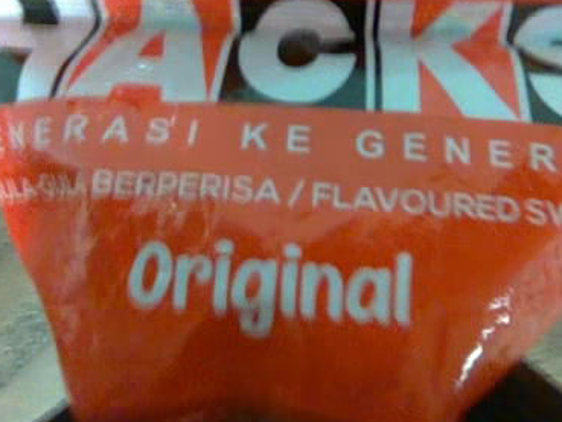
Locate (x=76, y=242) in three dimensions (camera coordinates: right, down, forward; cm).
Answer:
(-2.4, 0.4, 6.0)

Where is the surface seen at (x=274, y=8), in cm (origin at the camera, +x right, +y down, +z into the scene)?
(-0.1, -2.6, 6.2)

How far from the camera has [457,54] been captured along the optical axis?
58 mm

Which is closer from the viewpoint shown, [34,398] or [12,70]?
[12,70]

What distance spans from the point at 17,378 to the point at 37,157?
0.07 meters

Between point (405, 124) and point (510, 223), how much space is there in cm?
1.6

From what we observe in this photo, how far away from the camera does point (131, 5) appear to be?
0.211 ft

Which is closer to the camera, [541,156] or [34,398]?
[541,156]

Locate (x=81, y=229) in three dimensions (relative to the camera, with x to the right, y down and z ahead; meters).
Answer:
(-0.023, 0.002, 0.060)

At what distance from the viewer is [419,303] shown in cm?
5.5

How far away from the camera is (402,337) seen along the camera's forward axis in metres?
0.06

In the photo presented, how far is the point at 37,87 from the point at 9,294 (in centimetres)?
6.1

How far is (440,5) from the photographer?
0.06 meters

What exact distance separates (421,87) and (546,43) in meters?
0.02

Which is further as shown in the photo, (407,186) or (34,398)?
(34,398)

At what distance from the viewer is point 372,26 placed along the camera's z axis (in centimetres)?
6.0

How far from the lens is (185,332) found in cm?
5.8

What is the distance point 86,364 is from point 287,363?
24 millimetres

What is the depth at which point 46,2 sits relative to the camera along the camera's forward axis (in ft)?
0.21

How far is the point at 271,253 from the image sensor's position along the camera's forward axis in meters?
0.06
